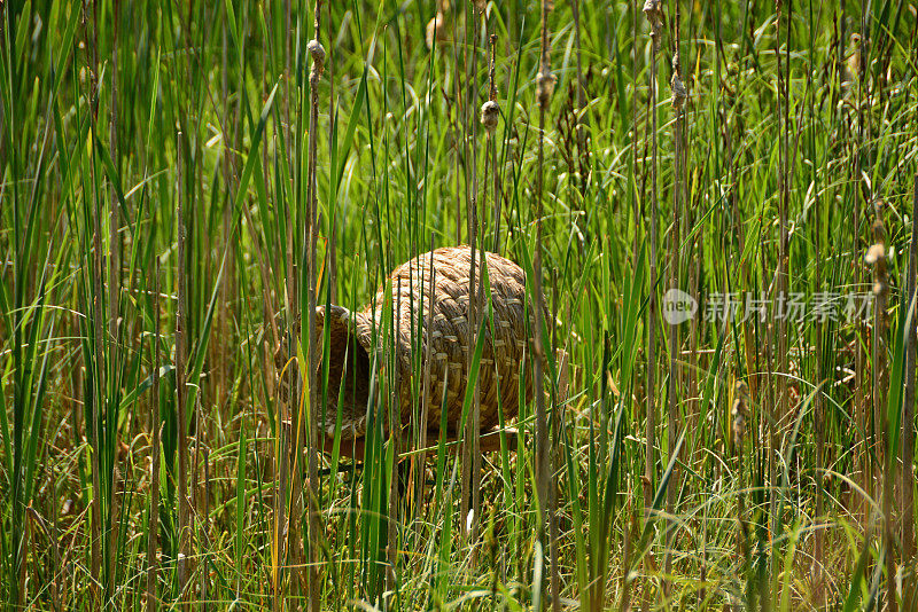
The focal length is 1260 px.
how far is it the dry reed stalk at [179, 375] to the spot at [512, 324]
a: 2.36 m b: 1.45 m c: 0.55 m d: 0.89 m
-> d
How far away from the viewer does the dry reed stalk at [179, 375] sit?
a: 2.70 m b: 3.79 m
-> a
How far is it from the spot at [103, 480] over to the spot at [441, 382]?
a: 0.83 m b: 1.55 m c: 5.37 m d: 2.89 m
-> a
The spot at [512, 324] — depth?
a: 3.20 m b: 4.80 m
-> a
